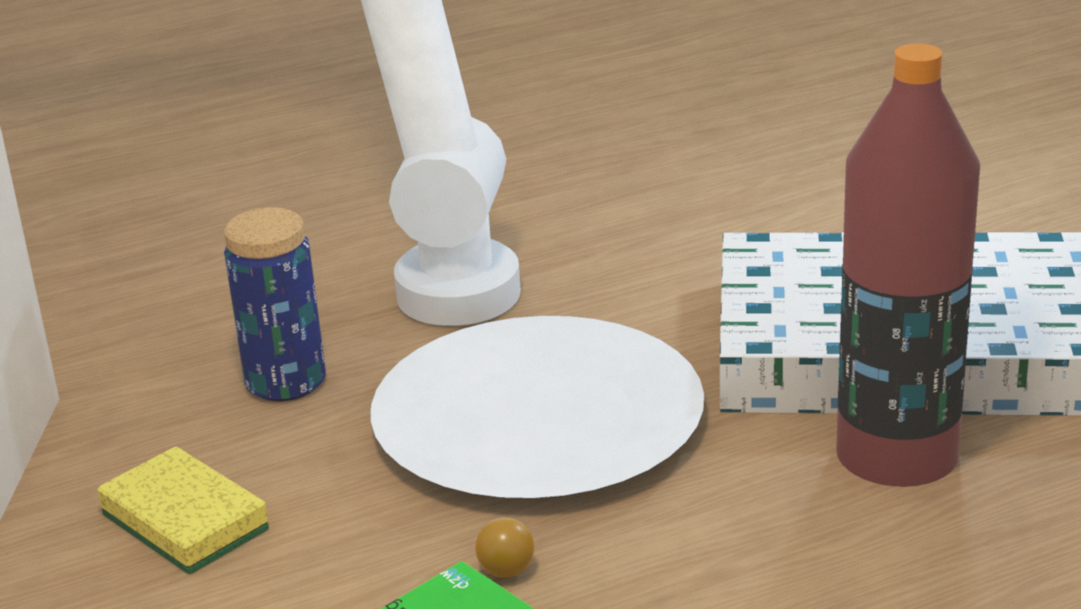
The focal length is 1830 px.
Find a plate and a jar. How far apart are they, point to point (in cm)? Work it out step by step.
Plate: pixel (537, 406), depth ≈ 140.3 cm
Jar: pixel (274, 304), depth ≈ 138.6 cm
Difference in the image plane ≈ 21.4 cm
Depth difference = 140.3 - 138.6 = 1.7 cm
Straight-line distance = sqrt(difference in the image plane^2 + depth difference^2) = sqrt(21.4^2 + 1.7^2) = 21.5 cm
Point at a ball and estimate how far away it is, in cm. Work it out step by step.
Position in the image: (504, 547)
Edges: (475, 547), (533, 547)
Apparent span = 533 - 475 = 58 px
Real span ≈ 3.9 cm
Depth = focal length * real span / apparent span = 1830 * 3.9 / 58 = 123.1 cm
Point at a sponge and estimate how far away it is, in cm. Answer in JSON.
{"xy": [183, 509], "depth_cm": 127.4}
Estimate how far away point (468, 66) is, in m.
2.019
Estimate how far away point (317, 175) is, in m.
1.794
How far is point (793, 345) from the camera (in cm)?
137.1
